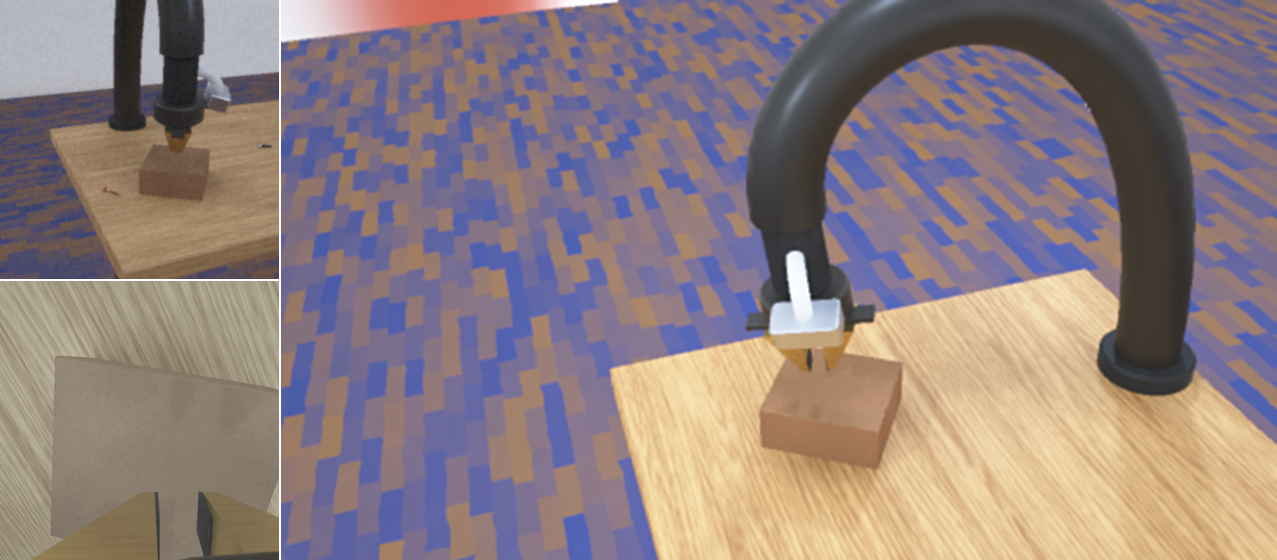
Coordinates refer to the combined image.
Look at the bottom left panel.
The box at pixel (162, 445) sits 0.099 m from the camera.
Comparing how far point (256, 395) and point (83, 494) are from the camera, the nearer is point (256, 395).
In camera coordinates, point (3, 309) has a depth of 0.145 m.
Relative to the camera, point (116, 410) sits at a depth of 0.099 m.
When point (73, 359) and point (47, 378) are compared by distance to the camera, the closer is point (73, 359).
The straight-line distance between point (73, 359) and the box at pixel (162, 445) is 0.055 m.
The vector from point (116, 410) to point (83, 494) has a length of 0.049 m.
